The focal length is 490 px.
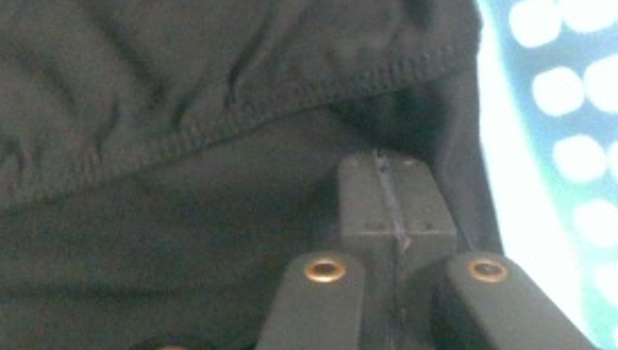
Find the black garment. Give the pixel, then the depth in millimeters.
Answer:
[130, 60], 119 millimeters

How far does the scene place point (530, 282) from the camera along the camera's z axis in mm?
70

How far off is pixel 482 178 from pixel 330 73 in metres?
0.053

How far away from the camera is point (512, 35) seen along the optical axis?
131mm

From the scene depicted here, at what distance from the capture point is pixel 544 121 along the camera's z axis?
136mm

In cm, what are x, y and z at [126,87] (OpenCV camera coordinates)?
(-4.4, -2.1, 12.0)

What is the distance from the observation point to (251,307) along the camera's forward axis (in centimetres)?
13.5

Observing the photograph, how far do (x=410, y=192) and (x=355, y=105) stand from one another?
4.0cm

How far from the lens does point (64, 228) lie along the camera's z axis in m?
0.120

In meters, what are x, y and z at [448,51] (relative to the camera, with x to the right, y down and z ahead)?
(0.034, -0.030, 0.118)

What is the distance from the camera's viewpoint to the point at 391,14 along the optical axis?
0.121m

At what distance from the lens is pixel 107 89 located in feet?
0.391

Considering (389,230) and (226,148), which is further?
(226,148)

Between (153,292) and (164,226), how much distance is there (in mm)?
17

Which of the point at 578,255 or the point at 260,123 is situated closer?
the point at 260,123

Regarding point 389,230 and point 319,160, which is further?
point 319,160

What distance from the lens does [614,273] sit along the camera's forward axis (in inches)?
5.75
